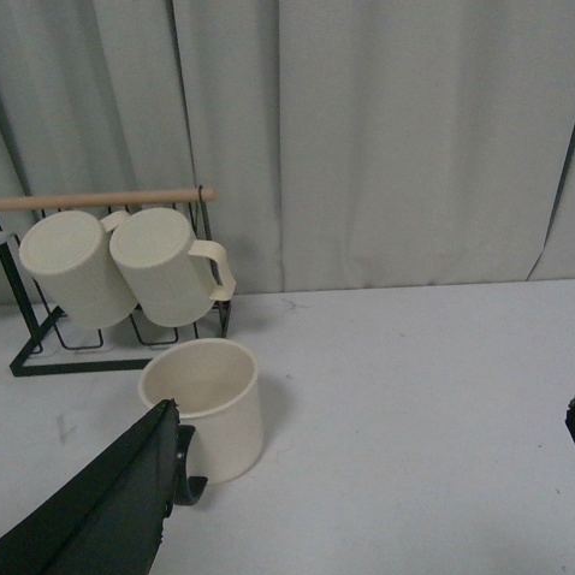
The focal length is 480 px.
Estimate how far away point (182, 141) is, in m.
0.500
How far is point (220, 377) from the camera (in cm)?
43.5
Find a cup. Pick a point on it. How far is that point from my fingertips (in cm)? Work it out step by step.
Where the fingertips would meet: pixel (353, 402), depth ≈ 10.0 cm
Cup: pixel (209, 375), depth ≈ 43.5 cm
Forward = object depth − fingertip depth = 43.5 − 10.0 = 33.5 cm
Right of the fingertips ≈ -10.4 cm
Down from the fingertips ≈ 5.1 cm
Distance = √(forward² + right² + down²) = √(33.5² + (-10.4)² + 5.1²) = 35.4 cm
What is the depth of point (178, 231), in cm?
43.6
